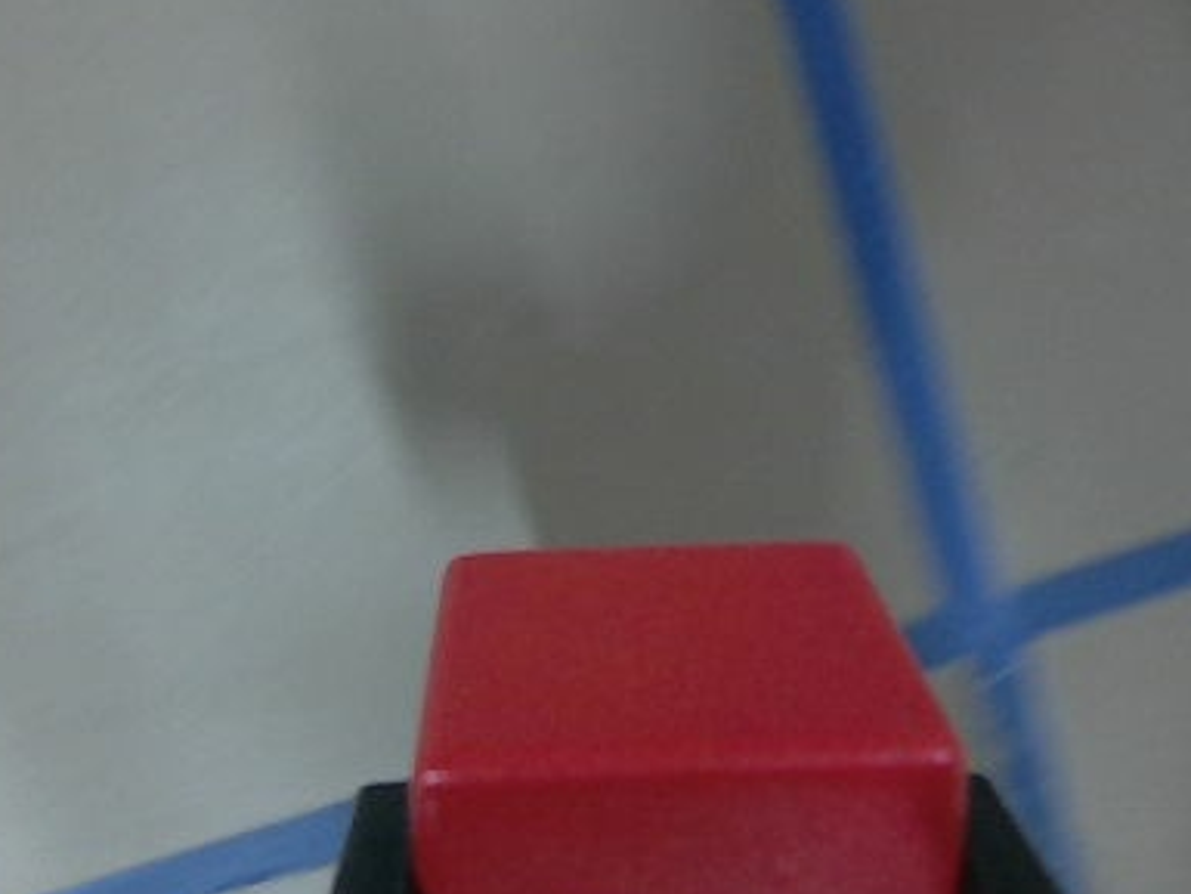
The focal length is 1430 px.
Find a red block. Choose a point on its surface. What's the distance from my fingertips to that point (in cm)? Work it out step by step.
Where the fingertips would meet: at (669, 856), depth ~ 16.0 cm
Red block: at (691, 768), depth ~ 12.7 cm
Forward = object depth - fingertip depth = 12.7 - 16.0 = -3.3 cm
Right of the fingertips ~ -0.1 cm
Down from the fingertips ~ -2.0 cm
Distance = sqrt(forward**2 + right**2 + down**2) = sqrt((-3.3)**2 + (-0.1)**2 + (-2.0)**2) = 3.9 cm
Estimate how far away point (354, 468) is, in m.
0.235
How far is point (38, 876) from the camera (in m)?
0.244
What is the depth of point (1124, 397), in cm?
23.8
